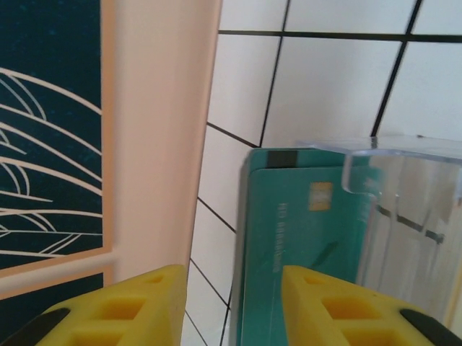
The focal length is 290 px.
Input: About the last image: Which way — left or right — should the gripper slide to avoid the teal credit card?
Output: left
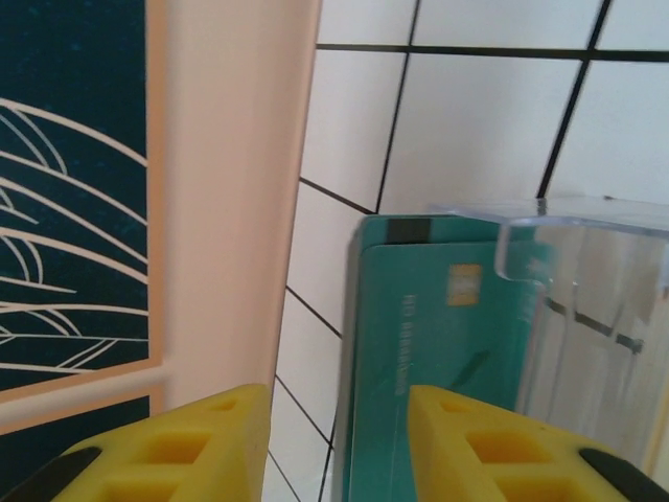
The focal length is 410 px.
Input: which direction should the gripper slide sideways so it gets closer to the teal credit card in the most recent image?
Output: right
